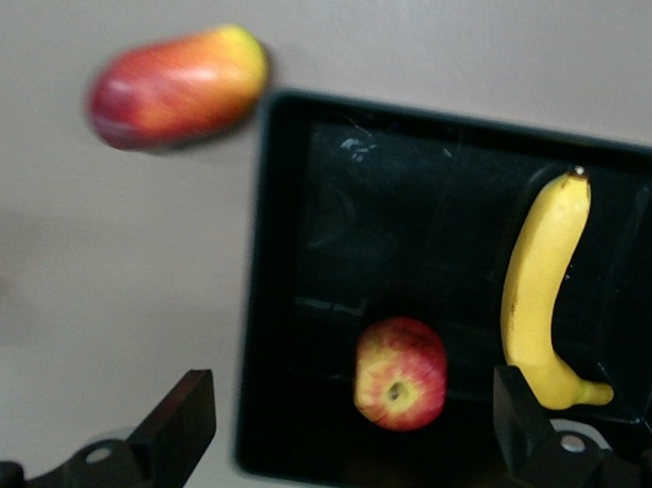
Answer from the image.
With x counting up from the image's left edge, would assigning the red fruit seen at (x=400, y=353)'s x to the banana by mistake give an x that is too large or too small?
Too small.
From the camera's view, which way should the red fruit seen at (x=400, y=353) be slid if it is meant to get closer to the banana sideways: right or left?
Right.
